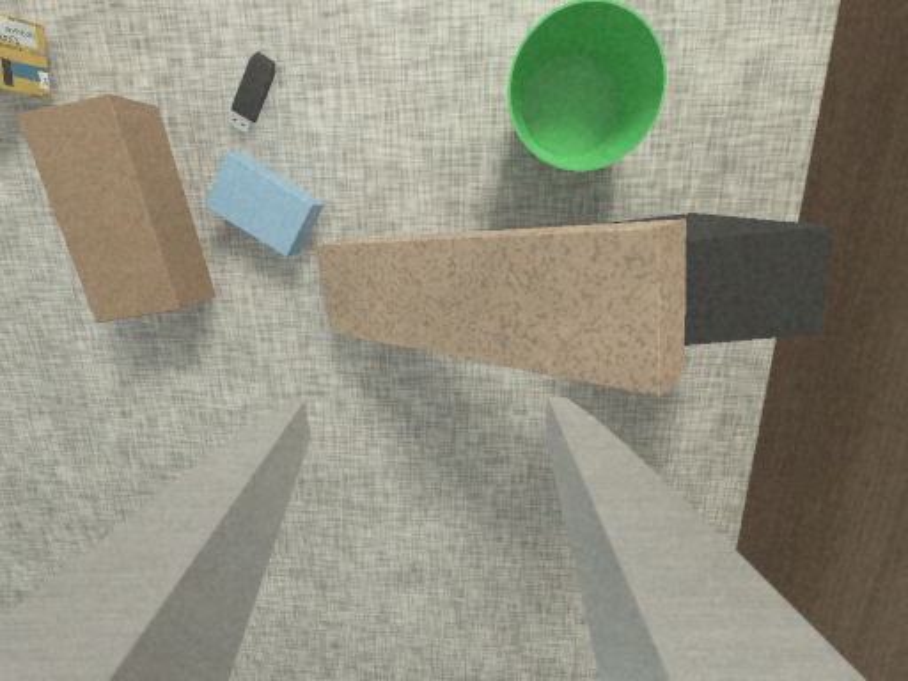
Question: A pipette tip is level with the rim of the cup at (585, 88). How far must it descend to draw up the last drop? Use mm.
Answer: 53

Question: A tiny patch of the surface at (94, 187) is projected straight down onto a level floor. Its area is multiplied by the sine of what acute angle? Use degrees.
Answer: 90

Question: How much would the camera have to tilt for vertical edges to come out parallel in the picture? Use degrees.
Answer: 73

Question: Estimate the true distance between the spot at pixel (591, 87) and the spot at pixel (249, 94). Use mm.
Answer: 222

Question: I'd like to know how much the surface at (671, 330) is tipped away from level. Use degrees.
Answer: 51

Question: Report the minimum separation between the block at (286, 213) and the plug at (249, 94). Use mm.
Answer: 14

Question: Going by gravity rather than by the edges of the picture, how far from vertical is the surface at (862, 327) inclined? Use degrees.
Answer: 0

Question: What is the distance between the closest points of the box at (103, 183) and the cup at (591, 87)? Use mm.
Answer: 235

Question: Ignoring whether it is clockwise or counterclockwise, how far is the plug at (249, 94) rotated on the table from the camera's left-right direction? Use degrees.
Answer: 60

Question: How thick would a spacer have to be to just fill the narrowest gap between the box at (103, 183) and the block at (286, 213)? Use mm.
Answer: 25

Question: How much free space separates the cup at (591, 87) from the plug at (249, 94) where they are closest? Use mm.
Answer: 160

